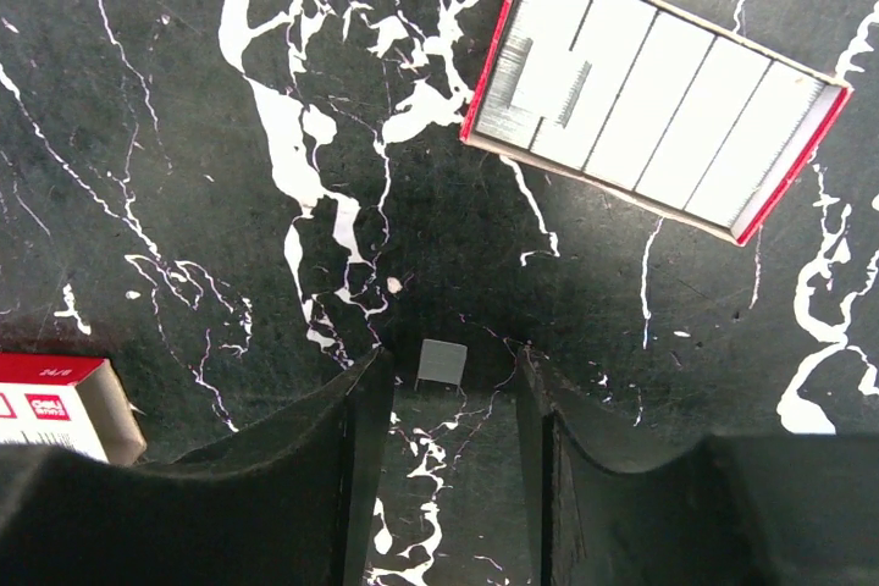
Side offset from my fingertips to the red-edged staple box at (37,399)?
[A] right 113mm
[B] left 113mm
B

